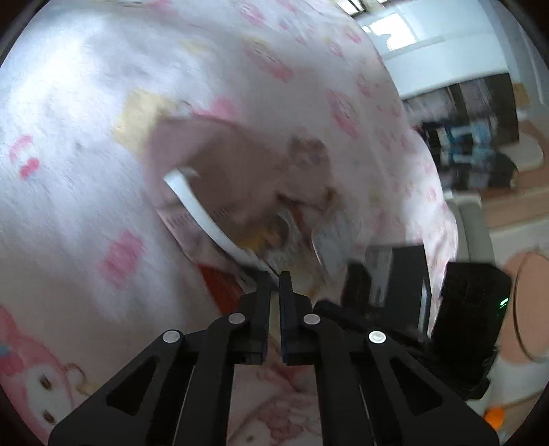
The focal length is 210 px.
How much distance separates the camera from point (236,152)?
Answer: Somewhere near 140mm.
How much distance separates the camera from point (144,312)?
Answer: Somewhere near 91mm.
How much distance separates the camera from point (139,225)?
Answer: Somewhere near 95mm.
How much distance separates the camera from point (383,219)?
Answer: Somewhere near 385mm.
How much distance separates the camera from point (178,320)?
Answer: Somewhere near 106mm.
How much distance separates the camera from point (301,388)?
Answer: Somewhere near 169mm.
